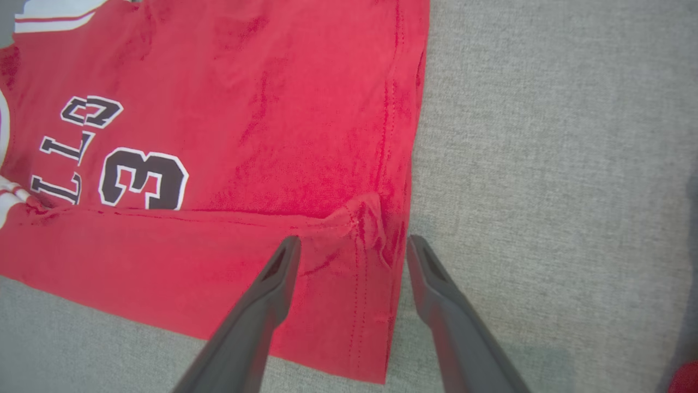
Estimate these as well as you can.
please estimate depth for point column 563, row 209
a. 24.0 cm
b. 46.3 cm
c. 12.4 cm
c
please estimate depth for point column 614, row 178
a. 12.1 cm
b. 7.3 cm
a
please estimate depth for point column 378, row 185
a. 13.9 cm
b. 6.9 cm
a
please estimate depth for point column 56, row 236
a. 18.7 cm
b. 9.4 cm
a
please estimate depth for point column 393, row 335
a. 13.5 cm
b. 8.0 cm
a
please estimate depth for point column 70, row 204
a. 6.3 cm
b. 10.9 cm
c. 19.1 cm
c
